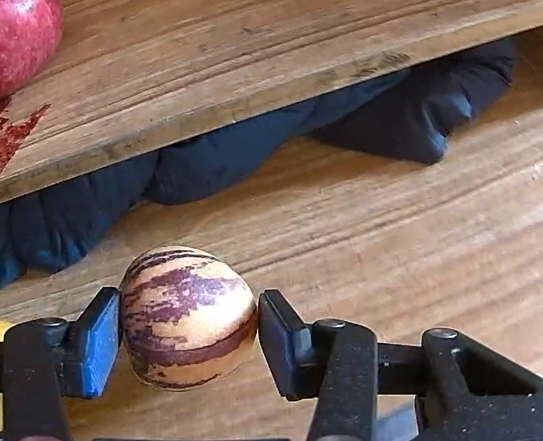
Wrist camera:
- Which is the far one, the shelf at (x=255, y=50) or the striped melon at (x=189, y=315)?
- That would be the shelf.
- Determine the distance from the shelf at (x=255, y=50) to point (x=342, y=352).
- Estimated: 13.6 cm.
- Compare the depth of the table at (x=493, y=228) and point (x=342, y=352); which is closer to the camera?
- Should be point (x=342, y=352).
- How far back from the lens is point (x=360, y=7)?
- It's 20.0 cm away.
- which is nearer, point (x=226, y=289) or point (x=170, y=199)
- The closer one is point (x=226, y=289).
